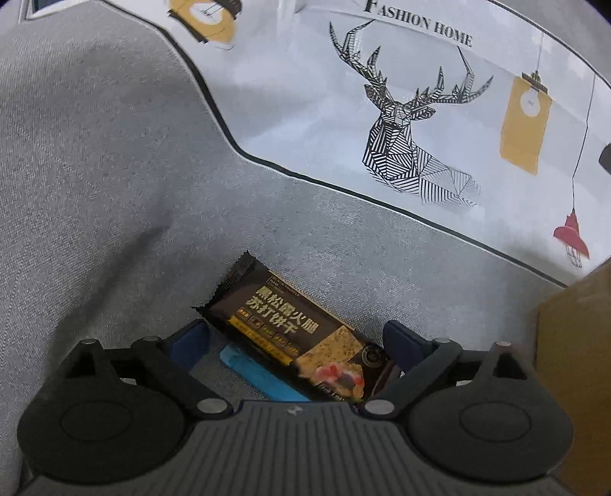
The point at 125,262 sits 15 centimetres from the camera.
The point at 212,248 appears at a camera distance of 18 centimetres.
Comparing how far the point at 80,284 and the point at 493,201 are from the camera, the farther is the point at 493,201.
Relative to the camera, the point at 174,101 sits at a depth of 14 centimetres.
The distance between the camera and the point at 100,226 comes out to 13 centimetres.
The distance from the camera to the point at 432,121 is 25 centimetres.
